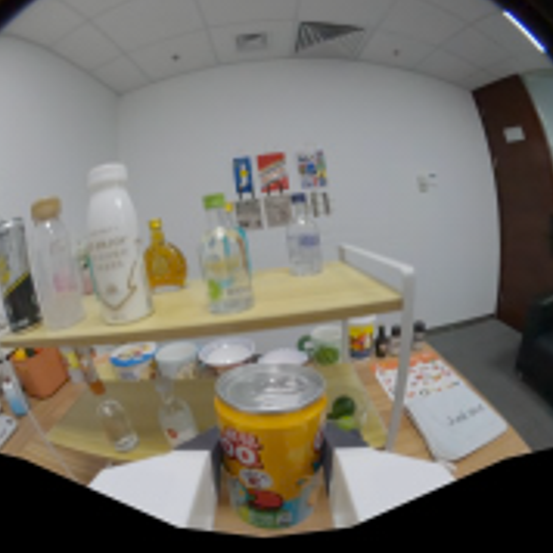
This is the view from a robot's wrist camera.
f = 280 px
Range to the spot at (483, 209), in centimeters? Around 201.6 cm.
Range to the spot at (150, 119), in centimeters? Around 176.5 cm.
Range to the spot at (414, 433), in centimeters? Around 40.0 cm.
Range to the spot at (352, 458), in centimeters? Around 8.0 cm.
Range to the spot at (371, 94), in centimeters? Around 179.1 cm.
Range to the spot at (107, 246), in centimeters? Around 19.7 cm.
